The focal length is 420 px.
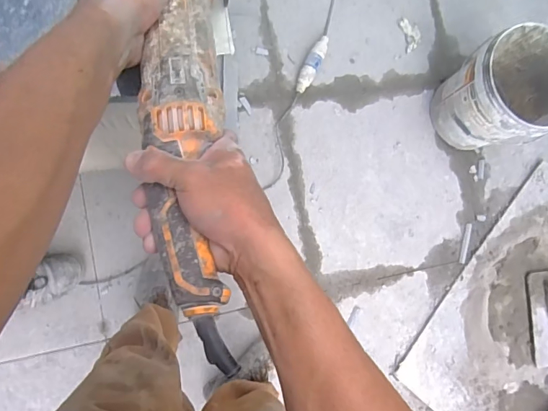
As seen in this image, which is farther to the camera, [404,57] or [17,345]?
[404,57]

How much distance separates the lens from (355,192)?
50.08 inches

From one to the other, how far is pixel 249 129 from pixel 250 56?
0.691 feet

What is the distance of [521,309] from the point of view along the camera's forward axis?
4.432 ft

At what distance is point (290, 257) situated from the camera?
28.0 centimetres

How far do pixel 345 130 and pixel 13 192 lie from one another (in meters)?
1.149

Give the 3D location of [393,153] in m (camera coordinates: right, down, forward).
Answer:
(0.375, -0.164, 1.299)

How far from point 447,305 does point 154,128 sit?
123.4cm

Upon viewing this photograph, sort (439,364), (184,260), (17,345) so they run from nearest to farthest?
1. (184,260)
2. (17,345)
3. (439,364)

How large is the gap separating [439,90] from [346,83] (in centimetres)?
31.2

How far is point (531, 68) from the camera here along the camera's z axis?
1186 mm

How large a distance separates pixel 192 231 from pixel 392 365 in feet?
3.805

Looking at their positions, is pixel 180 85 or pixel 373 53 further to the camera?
pixel 373 53

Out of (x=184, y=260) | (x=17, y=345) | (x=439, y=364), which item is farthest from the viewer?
(x=439, y=364)

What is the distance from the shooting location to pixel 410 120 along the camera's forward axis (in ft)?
4.338

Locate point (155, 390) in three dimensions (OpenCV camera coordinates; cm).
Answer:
(-17.0, 26.6, 60.6)

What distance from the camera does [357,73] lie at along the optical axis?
1297 mm

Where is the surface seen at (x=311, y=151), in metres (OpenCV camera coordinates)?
(0.112, -0.163, 1.249)

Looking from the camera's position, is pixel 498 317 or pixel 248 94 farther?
pixel 498 317

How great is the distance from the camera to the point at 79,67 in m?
0.255

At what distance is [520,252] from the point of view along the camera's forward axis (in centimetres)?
135.6

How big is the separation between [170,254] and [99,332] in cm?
95.2

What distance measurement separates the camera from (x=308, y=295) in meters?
0.278
